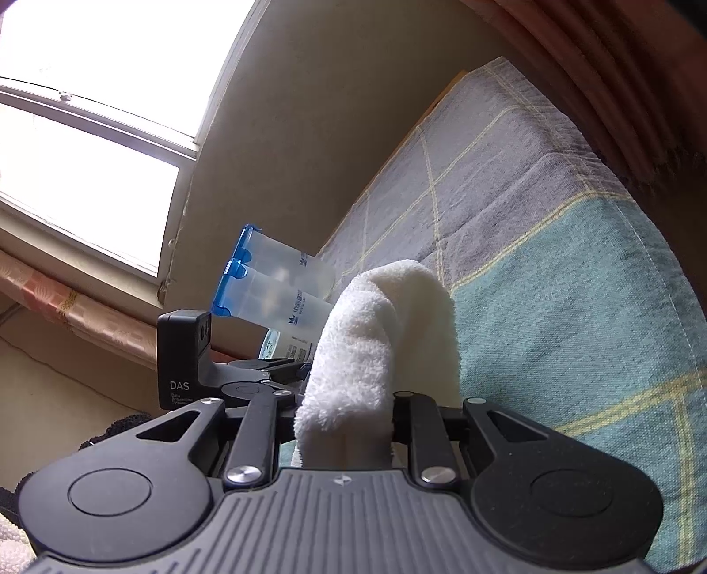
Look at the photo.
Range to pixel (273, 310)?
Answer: 16.6 inches
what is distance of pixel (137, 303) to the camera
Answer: 51.5 inches
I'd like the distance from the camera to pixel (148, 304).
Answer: 51.4 inches
